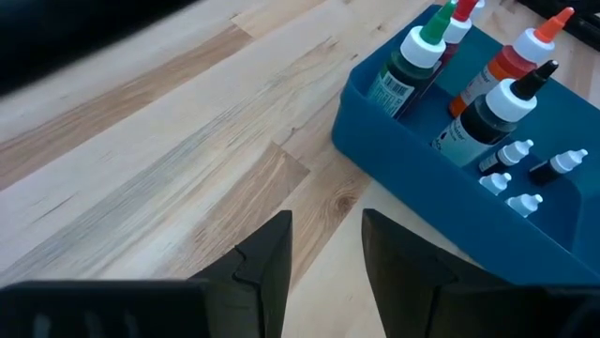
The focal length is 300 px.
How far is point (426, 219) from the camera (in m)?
0.253
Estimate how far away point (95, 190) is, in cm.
19.9
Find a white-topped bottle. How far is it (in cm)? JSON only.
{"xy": [513, 151], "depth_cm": 26.9}
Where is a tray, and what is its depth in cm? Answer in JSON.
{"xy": [538, 249], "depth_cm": 20.5}
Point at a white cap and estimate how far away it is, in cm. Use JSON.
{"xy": [422, 53], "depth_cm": 20.9}
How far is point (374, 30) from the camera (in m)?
0.380
